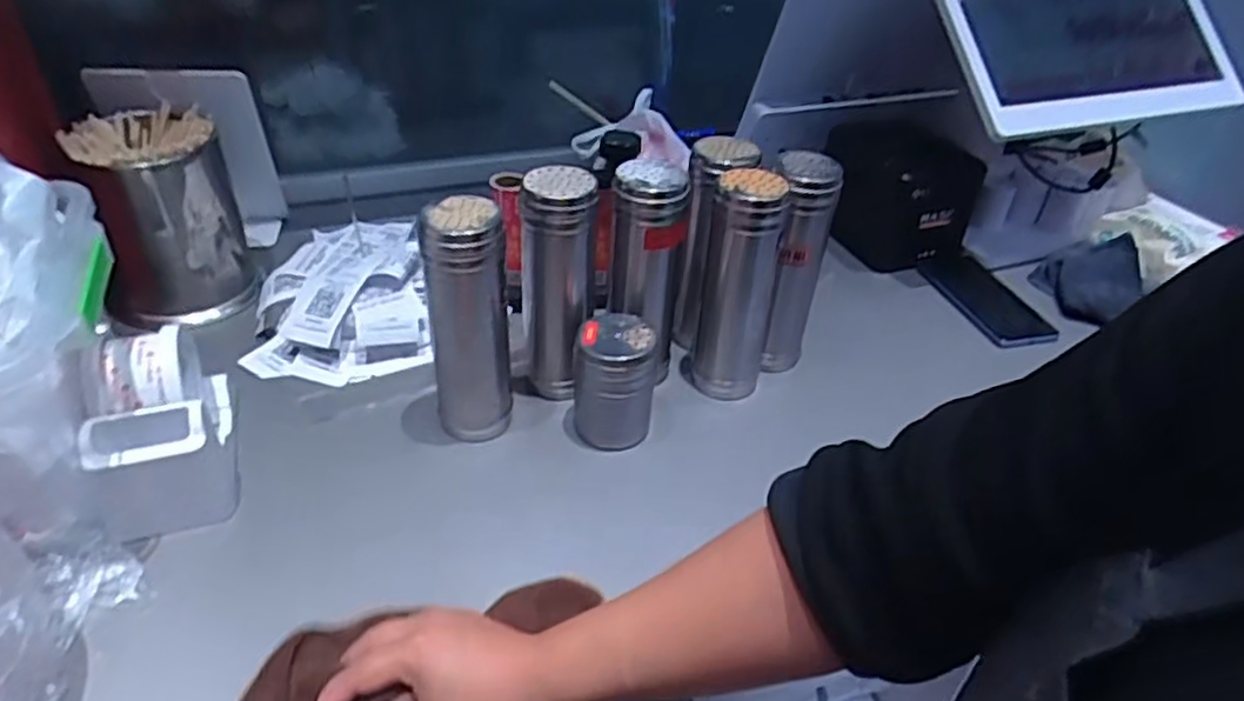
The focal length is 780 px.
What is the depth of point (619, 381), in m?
0.629
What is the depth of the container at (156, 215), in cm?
77.4
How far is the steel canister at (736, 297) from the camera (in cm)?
69.5
